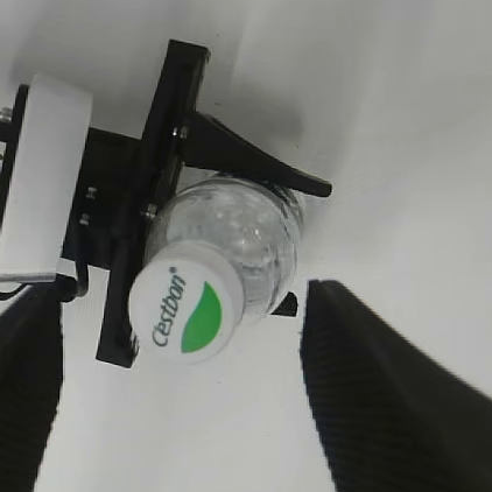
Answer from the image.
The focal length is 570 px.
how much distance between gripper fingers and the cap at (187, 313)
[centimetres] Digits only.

2.4

